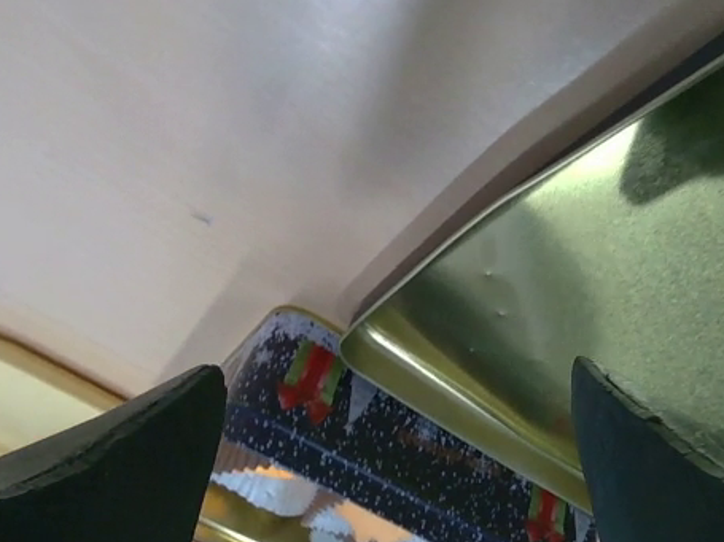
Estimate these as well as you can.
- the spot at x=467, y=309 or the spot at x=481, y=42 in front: the spot at x=481, y=42
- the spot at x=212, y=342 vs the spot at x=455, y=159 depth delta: 4.1 inches
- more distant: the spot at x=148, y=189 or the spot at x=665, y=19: the spot at x=148, y=189
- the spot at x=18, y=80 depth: 7.4 inches
